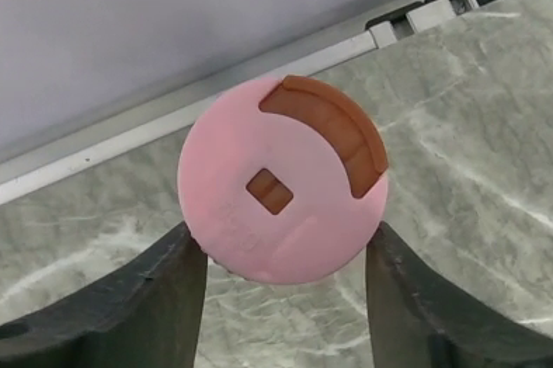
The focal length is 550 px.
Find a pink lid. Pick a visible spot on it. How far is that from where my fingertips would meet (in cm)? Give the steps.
Where the fingertips would meet: pixel (285, 235), depth ≈ 14.9 cm
Pink lid: pixel (284, 163), depth ≈ 11.8 cm
Ahead = object depth - fingertip depth = 11.8 - 14.9 = -3.1 cm
Right of the fingertips ≈ 0.1 cm
Down from the fingertips ≈ -1.9 cm
Total distance = √(ahead² + right² + down²) = √((-3.1)² + 0.1² + (-1.9)²) = 3.6 cm
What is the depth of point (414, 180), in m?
0.228
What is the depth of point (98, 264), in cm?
22.5
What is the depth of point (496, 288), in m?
0.221
